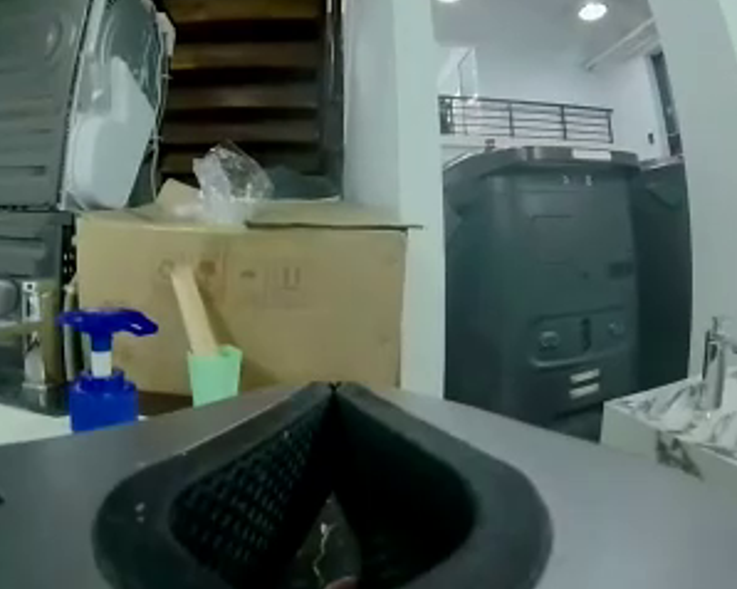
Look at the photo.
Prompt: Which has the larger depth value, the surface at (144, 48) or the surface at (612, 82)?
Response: surface at (612, 82)

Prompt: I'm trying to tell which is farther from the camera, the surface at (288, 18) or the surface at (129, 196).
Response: surface at (288, 18)

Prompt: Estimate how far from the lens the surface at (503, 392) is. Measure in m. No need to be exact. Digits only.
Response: 1.0

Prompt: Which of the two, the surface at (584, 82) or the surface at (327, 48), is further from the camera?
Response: surface at (584, 82)

